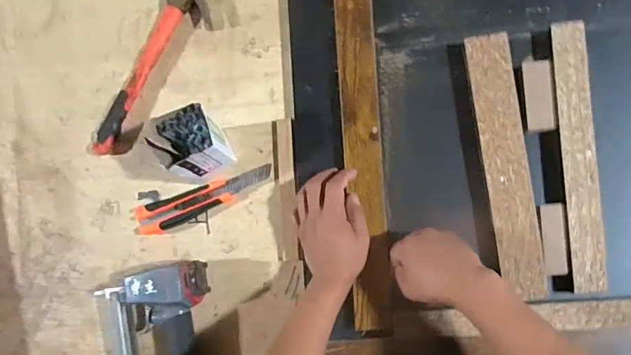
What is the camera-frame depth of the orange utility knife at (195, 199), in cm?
55.1
